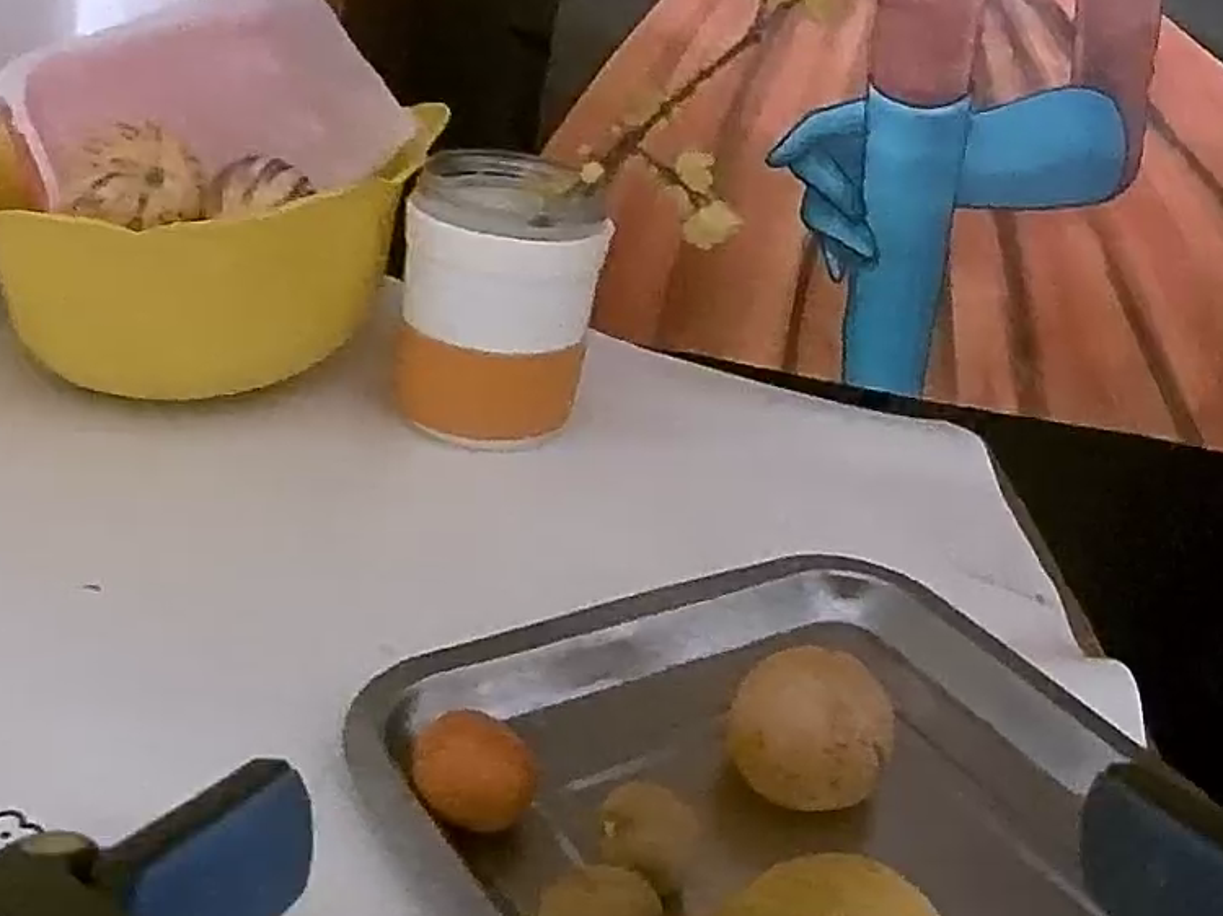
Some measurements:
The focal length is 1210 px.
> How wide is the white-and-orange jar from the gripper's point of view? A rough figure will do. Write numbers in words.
seventy-six millimetres
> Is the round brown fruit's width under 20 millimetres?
nope
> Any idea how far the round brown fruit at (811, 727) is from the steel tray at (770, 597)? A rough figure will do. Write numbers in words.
ninety-two millimetres
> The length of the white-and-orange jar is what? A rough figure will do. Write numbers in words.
one hundred nineteen millimetres
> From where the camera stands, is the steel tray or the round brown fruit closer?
the round brown fruit
